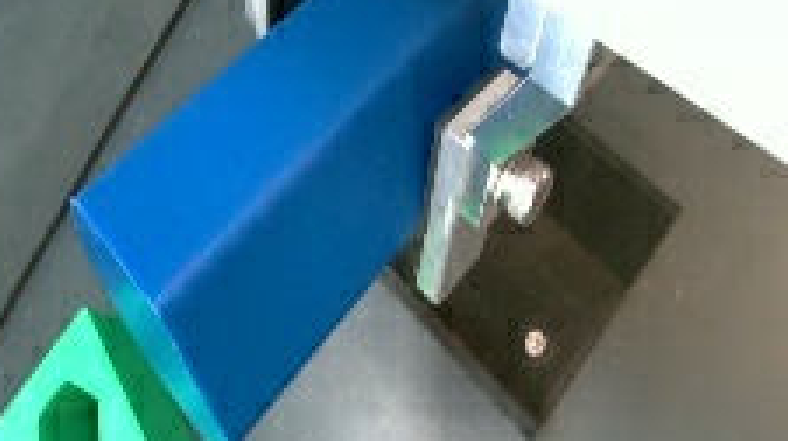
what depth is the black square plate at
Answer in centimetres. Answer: I'd estimate 29.1 cm.
